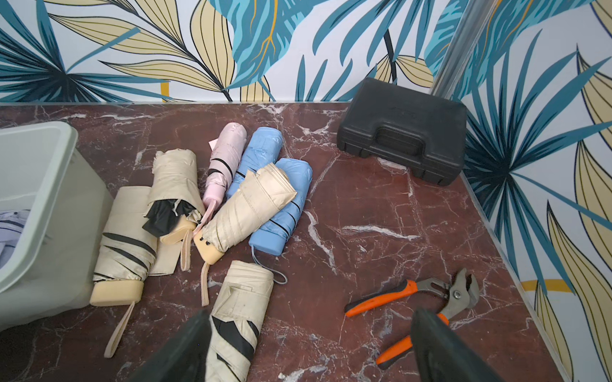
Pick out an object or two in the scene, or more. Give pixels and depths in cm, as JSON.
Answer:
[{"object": "beige umbrella", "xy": [238, 305], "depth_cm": 31.3}]

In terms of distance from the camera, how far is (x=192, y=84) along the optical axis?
590 millimetres

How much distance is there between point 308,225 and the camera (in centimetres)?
41.7

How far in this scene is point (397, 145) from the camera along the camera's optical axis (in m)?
0.457

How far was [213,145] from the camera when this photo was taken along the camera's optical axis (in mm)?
471

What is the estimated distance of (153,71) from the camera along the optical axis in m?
0.562

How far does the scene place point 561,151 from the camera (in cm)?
33.7

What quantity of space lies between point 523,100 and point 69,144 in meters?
0.675

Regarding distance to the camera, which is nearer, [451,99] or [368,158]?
[368,158]

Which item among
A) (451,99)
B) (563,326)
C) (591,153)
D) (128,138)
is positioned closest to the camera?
(591,153)

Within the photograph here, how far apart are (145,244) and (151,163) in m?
0.188

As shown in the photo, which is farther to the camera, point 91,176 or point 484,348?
point 91,176

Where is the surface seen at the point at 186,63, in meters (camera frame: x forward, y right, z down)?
(0.549, -0.270, -0.272)

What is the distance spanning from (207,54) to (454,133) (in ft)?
1.781

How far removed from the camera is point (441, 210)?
43.7 cm

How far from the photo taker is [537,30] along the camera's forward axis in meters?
0.364

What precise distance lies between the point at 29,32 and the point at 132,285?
0.552m

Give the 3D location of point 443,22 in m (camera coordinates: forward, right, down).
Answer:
(0.498, 0.295, -0.337)
